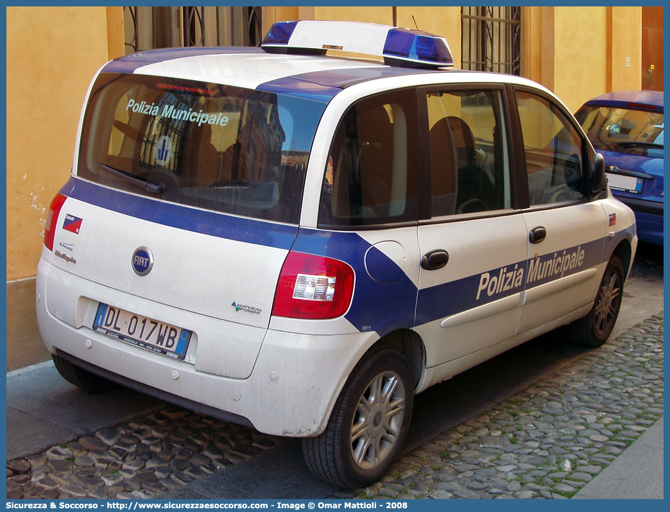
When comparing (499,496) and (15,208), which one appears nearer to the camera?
(499,496)

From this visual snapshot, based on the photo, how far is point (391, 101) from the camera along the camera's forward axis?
336cm

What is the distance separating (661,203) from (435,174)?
14.9 ft

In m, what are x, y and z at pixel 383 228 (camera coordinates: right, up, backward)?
(0.21, 0.12, -3.23)

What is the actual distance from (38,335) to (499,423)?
2.85 m

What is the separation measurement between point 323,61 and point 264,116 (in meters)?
0.76

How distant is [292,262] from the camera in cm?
296

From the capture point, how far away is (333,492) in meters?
3.34

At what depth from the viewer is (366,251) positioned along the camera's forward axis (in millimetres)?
3109

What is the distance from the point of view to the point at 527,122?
432cm

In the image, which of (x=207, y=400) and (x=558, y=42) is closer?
(x=207, y=400)

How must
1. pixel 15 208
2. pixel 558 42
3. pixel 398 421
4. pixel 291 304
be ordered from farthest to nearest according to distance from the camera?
pixel 558 42
pixel 15 208
pixel 398 421
pixel 291 304

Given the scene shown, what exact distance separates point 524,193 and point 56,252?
8.14 ft

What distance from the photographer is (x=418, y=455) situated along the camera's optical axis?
3.72m

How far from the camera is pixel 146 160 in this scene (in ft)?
11.2

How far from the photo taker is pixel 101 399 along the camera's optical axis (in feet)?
13.5

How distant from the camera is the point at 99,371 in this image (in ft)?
11.2

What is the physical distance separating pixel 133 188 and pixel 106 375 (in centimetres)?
86

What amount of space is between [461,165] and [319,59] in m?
0.91

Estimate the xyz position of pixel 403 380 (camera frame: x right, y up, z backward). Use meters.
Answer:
(0.32, -0.58, -3.45)

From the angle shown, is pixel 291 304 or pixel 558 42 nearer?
pixel 291 304

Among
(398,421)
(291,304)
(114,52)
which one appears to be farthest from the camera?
(114,52)

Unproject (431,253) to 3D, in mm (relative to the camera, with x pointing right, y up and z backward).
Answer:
(442, 10, -3416)
